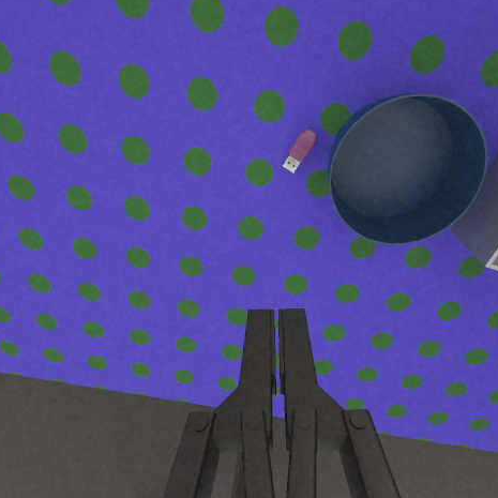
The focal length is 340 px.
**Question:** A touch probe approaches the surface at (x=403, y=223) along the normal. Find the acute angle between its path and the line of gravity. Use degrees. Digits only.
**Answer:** 84

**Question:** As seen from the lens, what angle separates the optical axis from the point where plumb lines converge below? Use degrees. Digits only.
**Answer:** 29

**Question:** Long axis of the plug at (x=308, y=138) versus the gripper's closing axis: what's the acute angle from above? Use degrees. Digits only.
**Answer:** 58

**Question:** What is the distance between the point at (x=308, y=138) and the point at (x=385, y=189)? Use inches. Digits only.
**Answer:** 3.4

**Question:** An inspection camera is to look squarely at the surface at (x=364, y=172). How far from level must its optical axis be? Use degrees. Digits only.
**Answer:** 90

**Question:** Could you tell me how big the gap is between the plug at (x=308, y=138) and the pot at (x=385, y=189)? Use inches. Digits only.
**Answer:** 0.6

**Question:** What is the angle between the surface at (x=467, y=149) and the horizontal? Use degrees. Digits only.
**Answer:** 85

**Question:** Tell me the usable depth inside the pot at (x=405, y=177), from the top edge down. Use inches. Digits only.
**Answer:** 1.9

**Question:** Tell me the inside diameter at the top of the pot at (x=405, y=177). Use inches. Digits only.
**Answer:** 4.5

